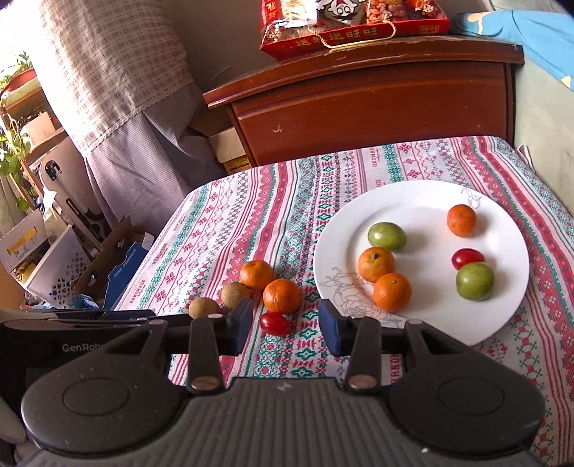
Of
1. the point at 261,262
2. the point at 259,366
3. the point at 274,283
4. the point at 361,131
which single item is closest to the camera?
the point at 259,366

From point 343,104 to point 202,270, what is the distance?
0.29m

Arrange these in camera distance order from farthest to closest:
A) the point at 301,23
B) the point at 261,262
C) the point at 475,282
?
the point at 301,23 > the point at 261,262 > the point at 475,282

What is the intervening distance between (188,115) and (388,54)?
0.48 metres

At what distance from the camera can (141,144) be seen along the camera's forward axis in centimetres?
51.3

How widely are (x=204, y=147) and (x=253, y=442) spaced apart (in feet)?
2.07

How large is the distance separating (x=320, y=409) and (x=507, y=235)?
243 millimetres

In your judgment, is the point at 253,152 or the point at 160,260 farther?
the point at 253,152

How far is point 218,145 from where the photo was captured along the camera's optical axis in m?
0.58

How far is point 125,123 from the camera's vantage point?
1.576 ft

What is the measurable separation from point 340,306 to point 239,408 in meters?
0.16

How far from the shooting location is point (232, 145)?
57.2cm

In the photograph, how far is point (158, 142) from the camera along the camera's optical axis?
20.50 inches

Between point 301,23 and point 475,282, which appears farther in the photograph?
point 301,23

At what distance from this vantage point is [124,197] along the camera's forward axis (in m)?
0.59

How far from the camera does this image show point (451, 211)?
213 mm

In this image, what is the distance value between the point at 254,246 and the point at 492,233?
0.852 feet

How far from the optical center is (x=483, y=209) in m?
0.22

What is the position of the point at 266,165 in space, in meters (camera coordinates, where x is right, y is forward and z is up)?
(-0.031, 0.447, 0.131)

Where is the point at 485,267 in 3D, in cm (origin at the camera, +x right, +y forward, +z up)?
(14.8, 15.5, -1.8)

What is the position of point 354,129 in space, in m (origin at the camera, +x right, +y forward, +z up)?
(0.106, 0.362, 0.166)

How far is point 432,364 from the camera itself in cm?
5.8
